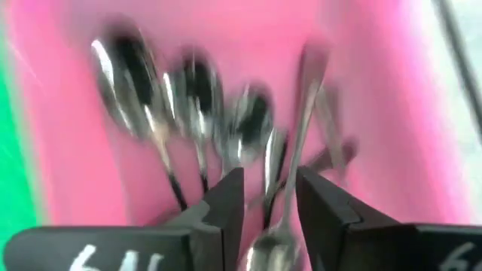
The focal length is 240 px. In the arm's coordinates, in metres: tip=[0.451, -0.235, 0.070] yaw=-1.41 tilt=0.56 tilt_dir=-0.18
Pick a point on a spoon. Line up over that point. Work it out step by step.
Spoon: pixel (131, 93)
Spot straight below the gripper: (239, 177)
Offset right in the image: about -0.074 m
Offset up in the image: about 0.054 m
Image right, in the arm's axes = (cos(yaw), sin(yaw)) = (cos(-1.41), sin(-1.41)) = (0.160, -0.987)
Image up, in the arm's axes = (-sin(yaw), cos(yaw)) = (0.987, 0.160)
Move = offset right * image right + offset up * image up = -0.074 * (0.160, -0.987) + 0.054 * (0.987, 0.160) = (0.041, 0.082) m
New position = tip + move = (0.451, -0.235) + (0.041, 0.082) = (0.492, -0.153) m
Distance to move = sqrt(0.041^2 + 0.082^2) = 0.092 m
Lined up to begin with (within 0.02 m)? 0.092 >= 0.02, so no
